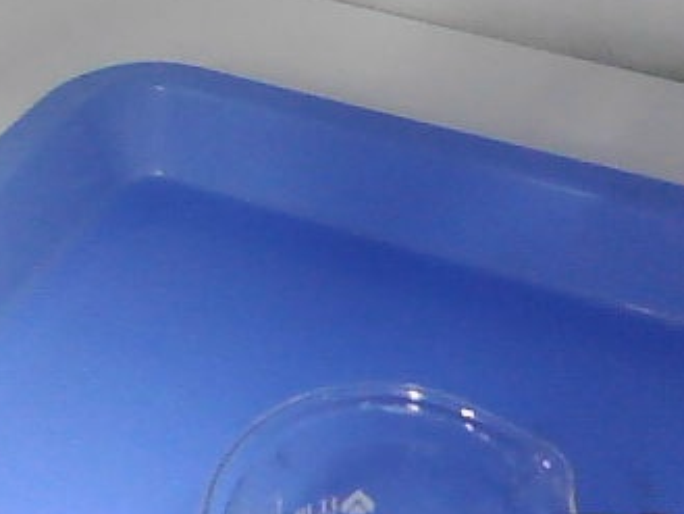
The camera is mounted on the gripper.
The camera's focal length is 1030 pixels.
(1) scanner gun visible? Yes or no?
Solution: no
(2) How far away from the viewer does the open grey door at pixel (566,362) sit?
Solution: This image doesn't seem to have an open grey door in it.
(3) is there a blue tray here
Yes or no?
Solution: yes
